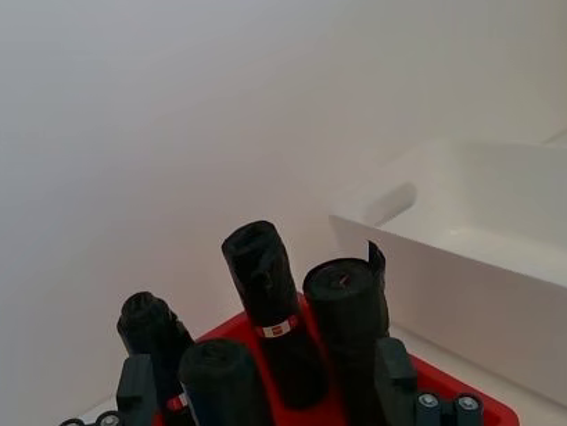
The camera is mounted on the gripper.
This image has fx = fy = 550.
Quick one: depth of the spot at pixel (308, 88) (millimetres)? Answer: Roughly 588mm
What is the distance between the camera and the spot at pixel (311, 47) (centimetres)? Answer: Roughly 57.9cm
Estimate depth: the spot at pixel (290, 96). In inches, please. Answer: Roughly 22.7in
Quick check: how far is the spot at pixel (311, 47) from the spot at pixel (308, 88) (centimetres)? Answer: Roughly 4.2cm
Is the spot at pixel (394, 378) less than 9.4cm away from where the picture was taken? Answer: No
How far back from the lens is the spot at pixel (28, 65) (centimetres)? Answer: Roughly 43.1cm
